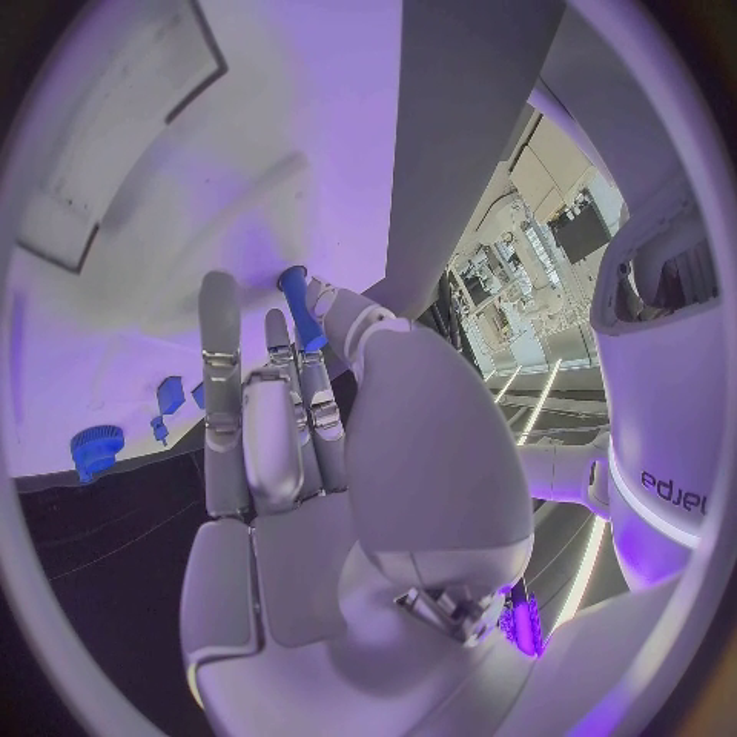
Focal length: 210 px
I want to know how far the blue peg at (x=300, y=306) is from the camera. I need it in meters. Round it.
0.12 meters
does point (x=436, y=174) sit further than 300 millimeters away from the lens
Nope
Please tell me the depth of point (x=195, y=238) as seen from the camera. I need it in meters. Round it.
0.07 meters
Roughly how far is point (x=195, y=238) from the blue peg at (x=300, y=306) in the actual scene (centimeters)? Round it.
7 centimeters
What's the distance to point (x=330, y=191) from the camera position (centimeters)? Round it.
9 centimeters
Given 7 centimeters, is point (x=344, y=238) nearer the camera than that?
Nope
